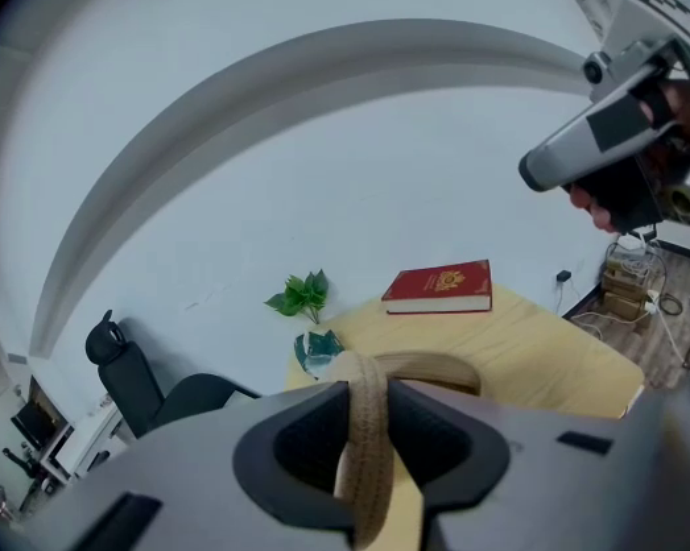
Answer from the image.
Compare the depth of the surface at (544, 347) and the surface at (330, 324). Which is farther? the surface at (330, 324)
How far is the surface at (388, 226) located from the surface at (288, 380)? 53.3 centimeters
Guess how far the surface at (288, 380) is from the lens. 47.4 centimeters
